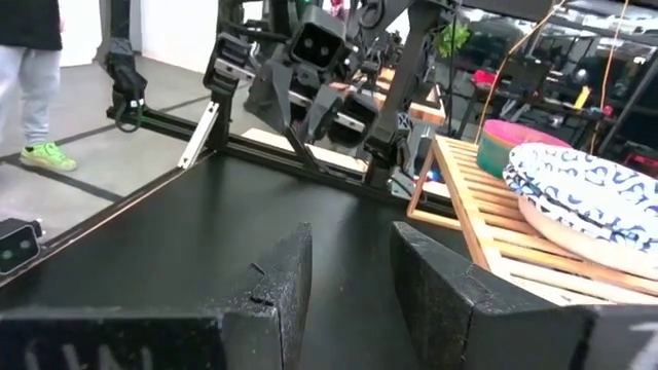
Relative to the camera, the surface at 82,265 sits at a depth of 41.2cm.
From where the picture was taken, the surface at 363,235 is about 59.9cm away.
Of the surface at 526,147 and the surface at 594,62, the camera is closer to the surface at 526,147.
The extra depth of the surface at 81,94 over the surface at 217,250 is 273.2cm.
The surface at 294,153 lies at roughly 79.0cm from the camera.
